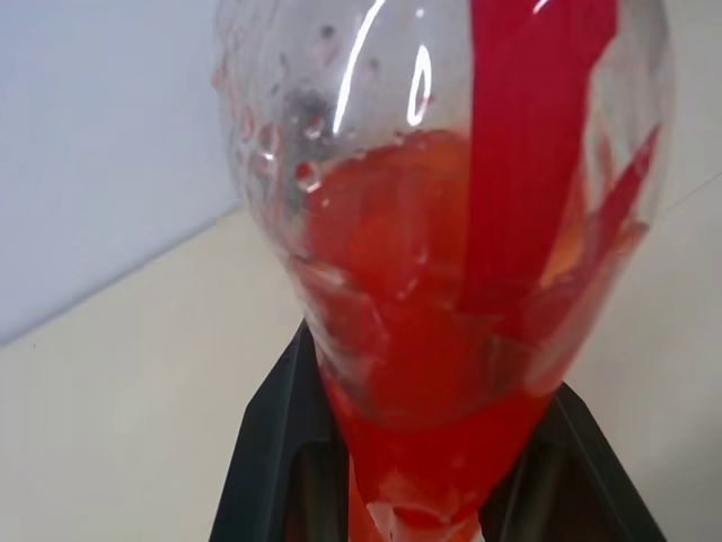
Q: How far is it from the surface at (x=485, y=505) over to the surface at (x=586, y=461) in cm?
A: 1.9 cm
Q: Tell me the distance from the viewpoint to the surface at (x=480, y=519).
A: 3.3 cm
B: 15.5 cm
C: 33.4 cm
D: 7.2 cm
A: D: 7.2 cm
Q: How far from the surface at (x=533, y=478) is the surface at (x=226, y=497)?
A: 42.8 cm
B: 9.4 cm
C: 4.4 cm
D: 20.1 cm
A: C: 4.4 cm
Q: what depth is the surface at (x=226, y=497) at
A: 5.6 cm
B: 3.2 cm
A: A: 5.6 cm
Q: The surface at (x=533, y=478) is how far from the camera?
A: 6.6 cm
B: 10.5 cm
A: A: 6.6 cm
